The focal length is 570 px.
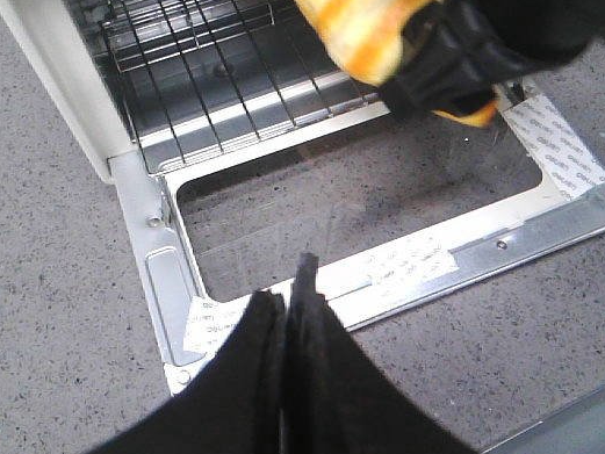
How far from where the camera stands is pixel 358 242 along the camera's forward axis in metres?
0.380

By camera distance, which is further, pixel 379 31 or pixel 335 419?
pixel 379 31

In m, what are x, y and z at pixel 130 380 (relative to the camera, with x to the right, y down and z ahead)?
(-0.102, 0.090, 0.341)

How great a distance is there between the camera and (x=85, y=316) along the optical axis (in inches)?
14.27

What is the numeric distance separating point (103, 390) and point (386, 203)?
214mm

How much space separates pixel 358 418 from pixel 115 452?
29mm

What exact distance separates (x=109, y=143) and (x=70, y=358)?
134 millimetres

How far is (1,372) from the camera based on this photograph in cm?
34.7

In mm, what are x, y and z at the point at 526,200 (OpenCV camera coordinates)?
(137, -16, 351)

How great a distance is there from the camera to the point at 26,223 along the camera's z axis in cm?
39.8

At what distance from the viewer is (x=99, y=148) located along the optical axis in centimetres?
35.4

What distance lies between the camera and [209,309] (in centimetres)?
32.1

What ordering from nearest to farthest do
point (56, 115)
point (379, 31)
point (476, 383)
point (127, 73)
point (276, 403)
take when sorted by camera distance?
point (276, 403) < point (379, 31) < point (476, 383) < point (127, 73) < point (56, 115)

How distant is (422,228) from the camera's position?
0.382 metres

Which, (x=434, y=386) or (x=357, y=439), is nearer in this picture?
(x=357, y=439)

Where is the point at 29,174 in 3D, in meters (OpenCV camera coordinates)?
(-0.202, -0.039, 0.419)

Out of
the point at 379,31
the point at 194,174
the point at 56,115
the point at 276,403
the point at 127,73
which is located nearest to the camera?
the point at 276,403

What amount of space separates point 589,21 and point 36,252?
34.8 cm

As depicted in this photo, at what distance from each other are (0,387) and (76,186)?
0.470 feet

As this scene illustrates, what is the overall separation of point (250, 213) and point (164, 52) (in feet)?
0.457

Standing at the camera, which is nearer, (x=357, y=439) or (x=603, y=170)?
(x=357, y=439)

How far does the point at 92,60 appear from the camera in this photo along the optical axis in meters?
0.304

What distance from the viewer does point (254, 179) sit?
0.407 meters
